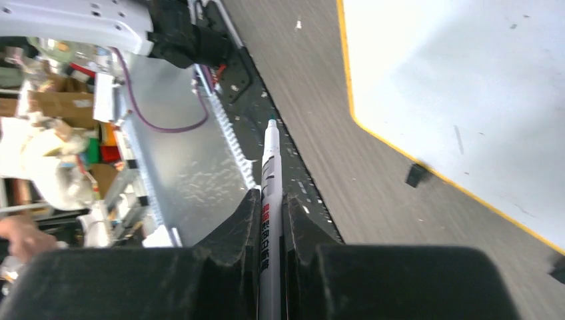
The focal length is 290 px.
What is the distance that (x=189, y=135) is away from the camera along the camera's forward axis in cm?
63.0

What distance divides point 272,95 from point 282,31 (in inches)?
3.83

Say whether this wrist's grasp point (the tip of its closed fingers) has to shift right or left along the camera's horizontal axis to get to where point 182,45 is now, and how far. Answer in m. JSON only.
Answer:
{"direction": "left", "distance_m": 0.140}

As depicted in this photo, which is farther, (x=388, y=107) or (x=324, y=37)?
(x=324, y=37)

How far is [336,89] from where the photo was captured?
0.389m

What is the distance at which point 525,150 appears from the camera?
187 millimetres

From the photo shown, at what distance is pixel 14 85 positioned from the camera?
4600 mm

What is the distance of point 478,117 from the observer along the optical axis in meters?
0.196

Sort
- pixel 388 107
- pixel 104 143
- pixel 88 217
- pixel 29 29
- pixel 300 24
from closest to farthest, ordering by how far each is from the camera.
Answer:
pixel 388 107
pixel 29 29
pixel 300 24
pixel 88 217
pixel 104 143

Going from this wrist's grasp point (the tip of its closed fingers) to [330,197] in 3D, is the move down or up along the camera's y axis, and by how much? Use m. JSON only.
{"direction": "down", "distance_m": 0.030}

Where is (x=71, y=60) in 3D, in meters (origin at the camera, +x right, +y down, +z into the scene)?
(-0.540, -0.269, 0.741)

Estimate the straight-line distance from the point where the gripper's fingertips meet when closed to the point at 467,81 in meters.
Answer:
0.146

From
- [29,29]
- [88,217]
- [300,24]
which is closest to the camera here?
[29,29]

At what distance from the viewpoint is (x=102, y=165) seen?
267.5 cm

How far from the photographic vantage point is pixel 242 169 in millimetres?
520

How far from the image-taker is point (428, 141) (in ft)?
0.850

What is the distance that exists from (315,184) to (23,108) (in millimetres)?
3825

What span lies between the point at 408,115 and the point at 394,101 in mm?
17

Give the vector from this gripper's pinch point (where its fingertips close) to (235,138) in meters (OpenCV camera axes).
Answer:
(-0.077, -0.064, 0.380)

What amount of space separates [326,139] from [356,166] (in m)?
0.058

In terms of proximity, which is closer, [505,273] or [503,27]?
[503,27]

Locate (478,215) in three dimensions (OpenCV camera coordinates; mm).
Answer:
(204, 53, 292)

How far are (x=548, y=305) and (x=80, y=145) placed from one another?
3.270 meters

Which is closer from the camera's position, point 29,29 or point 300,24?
point 29,29

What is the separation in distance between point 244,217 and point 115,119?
935mm

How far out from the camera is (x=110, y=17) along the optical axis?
0.361 m

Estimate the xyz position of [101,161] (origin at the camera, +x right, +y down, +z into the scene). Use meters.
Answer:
(-1.673, -0.019, 2.696)
